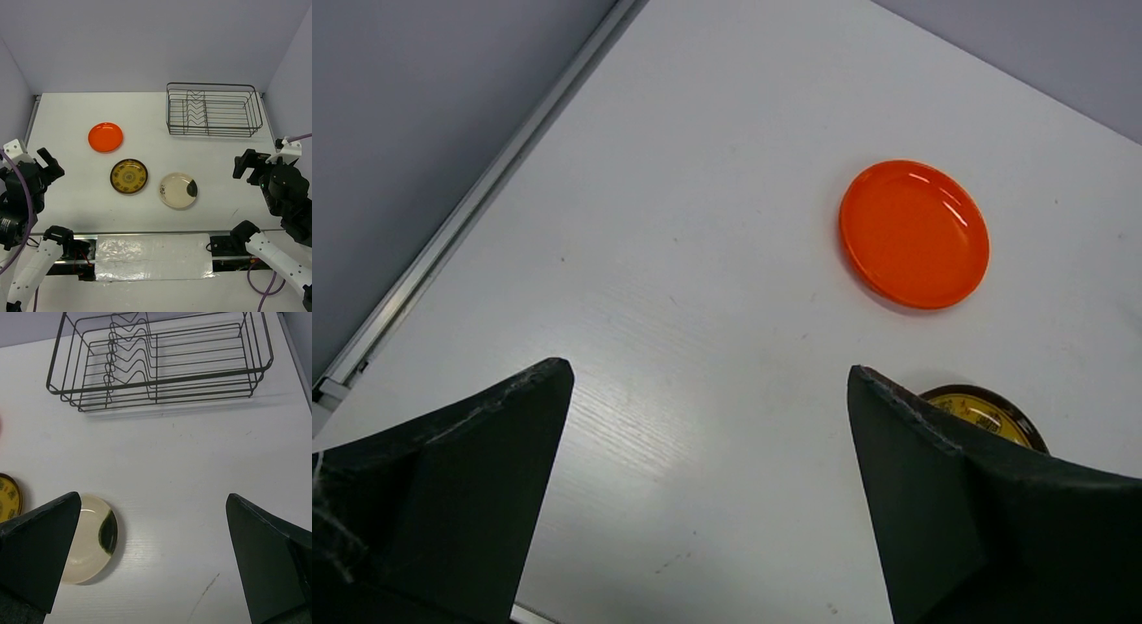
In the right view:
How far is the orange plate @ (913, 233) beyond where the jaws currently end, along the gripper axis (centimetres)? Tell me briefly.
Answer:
About 29.1 cm along the axis.
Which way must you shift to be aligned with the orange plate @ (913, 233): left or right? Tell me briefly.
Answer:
Confirmed: right.
